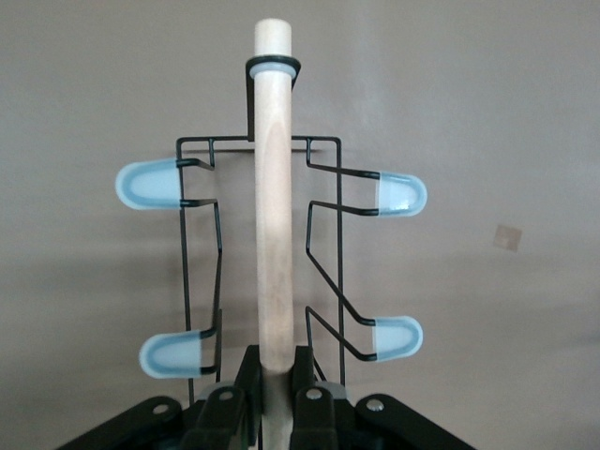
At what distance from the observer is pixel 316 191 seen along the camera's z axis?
0.343 m

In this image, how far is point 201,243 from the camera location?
33.3 centimetres

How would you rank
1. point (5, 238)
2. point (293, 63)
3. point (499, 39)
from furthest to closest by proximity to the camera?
point (499, 39), point (5, 238), point (293, 63)

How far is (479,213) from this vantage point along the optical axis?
37.0 cm

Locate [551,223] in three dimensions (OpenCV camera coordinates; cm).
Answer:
(26.4, -0.6, 38.2)

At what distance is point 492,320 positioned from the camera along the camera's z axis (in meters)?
0.383

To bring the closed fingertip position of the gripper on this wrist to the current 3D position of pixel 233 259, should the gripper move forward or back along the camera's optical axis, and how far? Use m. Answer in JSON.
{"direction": "forward", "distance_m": 0.174}

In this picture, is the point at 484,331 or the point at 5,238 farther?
the point at 484,331

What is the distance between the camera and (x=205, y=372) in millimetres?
161

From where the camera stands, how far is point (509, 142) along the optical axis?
36.8cm

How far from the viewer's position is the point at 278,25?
124 mm

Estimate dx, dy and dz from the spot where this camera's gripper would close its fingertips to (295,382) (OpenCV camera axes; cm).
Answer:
(0.8, -0.7, -3.5)

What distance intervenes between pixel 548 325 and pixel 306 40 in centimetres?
38.9

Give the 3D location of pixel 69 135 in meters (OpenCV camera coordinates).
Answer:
(-0.200, -0.081, 0.310)

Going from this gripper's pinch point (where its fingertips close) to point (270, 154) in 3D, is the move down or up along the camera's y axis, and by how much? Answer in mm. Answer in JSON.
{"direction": "up", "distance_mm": 89}

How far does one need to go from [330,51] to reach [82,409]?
15.83 inches

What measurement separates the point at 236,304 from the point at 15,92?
0.260 m

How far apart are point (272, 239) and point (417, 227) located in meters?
0.262

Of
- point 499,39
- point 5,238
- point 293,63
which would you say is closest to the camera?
point 293,63

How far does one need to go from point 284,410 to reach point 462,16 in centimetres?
38.3

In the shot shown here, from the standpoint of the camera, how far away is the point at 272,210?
0.131m

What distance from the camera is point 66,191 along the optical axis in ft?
1.028

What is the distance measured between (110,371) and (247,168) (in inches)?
8.89

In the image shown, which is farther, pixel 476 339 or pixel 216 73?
pixel 476 339

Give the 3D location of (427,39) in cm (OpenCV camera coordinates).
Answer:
(12.0, -18.2, 34.7)

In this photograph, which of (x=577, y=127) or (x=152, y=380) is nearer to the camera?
(x=152, y=380)

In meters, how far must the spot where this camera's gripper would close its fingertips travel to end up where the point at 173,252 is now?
0.202
